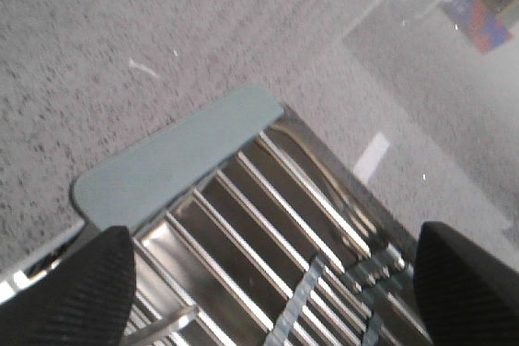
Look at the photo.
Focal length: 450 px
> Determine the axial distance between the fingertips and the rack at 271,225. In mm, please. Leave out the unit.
227
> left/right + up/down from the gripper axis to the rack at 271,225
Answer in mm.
3 to the left, 123 down
